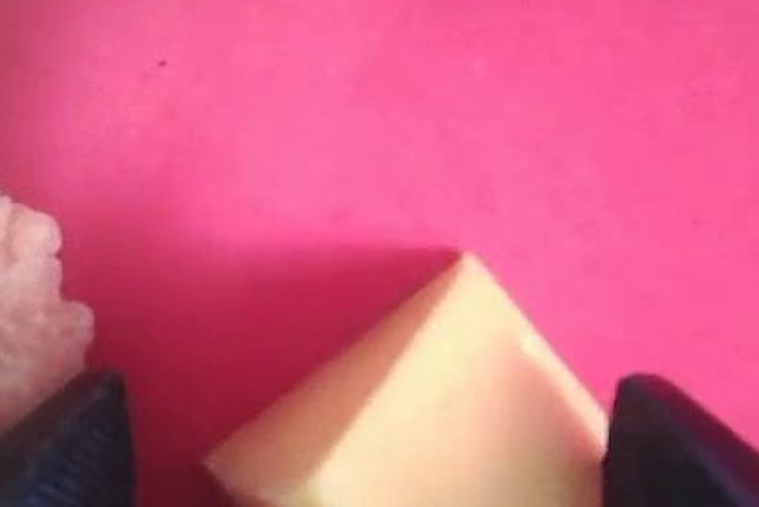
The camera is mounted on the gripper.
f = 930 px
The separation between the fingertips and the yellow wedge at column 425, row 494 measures 2.0 cm.
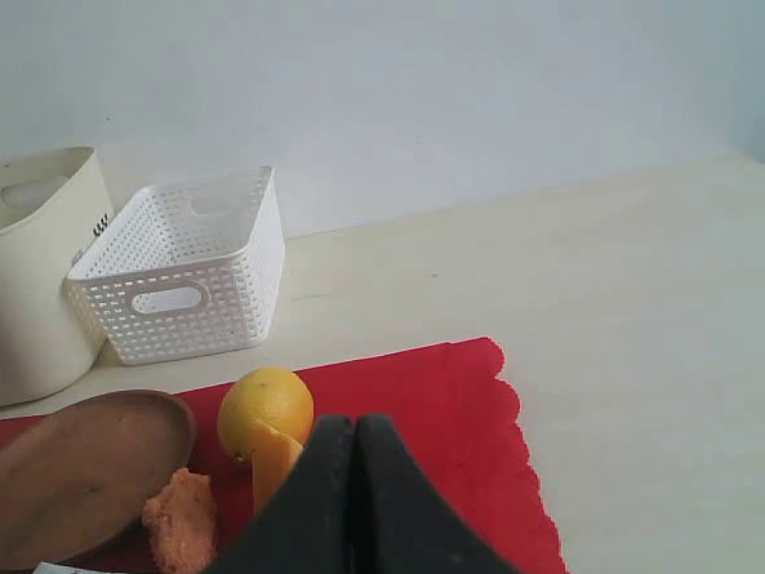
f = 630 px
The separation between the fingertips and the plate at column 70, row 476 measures 35.6 cm.
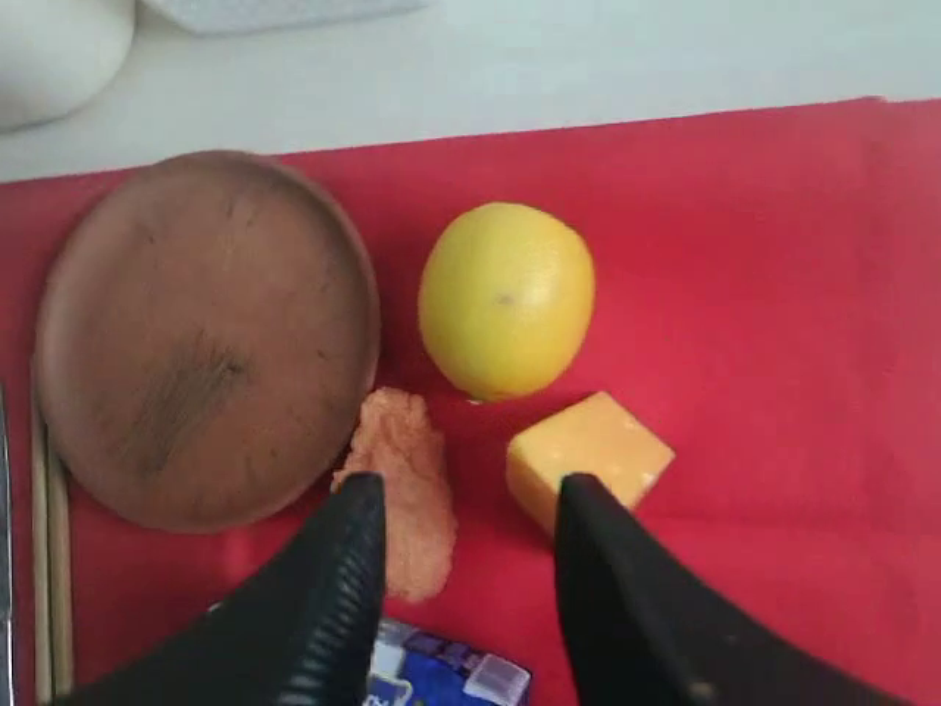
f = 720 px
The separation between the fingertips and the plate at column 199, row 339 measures 20.3 cm.
